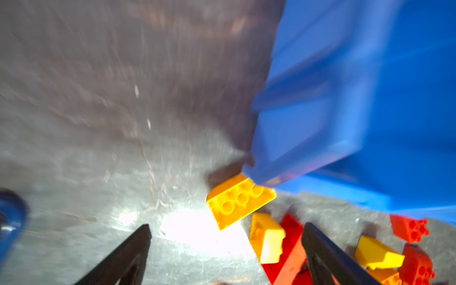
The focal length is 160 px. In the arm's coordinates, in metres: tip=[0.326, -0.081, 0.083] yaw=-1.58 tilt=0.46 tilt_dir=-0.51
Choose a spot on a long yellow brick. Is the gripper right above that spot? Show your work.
Long yellow brick: at (240, 199)
Spot straight below the gripper: (210, 194)
Error right in the picture ≈ 0.028 m
Error up in the picture ≈ -0.005 m
Picture right, in the arm's axes = (cos(yaw), sin(yaw)) = (cos(-1.58), sin(-1.58)) = (-0.009, -1.000)
Picture up, in the arm's axes = (-sin(yaw), cos(yaw)) = (1.000, -0.009)
Move = error right × picture right + error up × picture up = 0.028 × (-0.009, -1.000) + (-0.005) × (1.000, -0.009) = (-0.005, -0.028) m
Goal = tip + move = (0.326, -0.081) + (-0.005, -0.028) = (0.321, -0.109) m
Distance to move = √((-0.005)² + (-0.028)²) = 0.028 m
Lined up (within 0.02 m)? 0.028 ≥ 0.02, so no
